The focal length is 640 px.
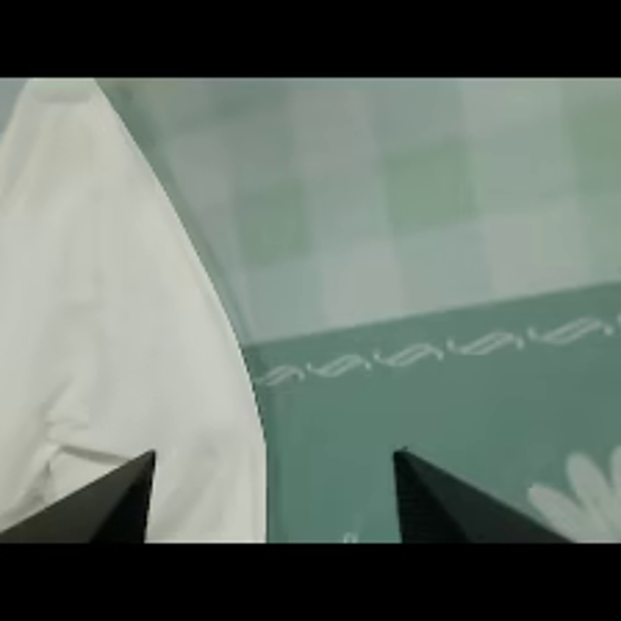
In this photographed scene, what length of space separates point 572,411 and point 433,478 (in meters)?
0.143

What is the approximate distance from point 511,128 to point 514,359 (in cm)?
10.2

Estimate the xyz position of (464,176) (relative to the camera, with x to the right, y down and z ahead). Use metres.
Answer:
(0.089, -0.077, 0.291)

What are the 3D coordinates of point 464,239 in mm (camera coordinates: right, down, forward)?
(90, -49, 293)

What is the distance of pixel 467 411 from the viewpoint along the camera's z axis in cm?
30.0

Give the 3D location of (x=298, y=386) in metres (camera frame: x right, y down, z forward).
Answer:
(0.015, 0.022, 0.334)

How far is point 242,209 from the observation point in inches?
13.26

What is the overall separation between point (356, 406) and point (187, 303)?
0.350 feet

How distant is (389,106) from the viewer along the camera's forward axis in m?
0.301

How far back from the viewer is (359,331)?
31.7 cm

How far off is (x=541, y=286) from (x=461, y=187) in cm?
5.8

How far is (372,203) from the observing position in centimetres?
30.9

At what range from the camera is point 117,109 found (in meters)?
0.360

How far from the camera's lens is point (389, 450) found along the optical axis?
31.8 centimetres

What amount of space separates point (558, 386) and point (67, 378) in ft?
0.875

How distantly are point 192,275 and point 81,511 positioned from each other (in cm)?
21.2

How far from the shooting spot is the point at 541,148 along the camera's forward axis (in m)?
0.277

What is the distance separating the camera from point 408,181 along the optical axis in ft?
0.987
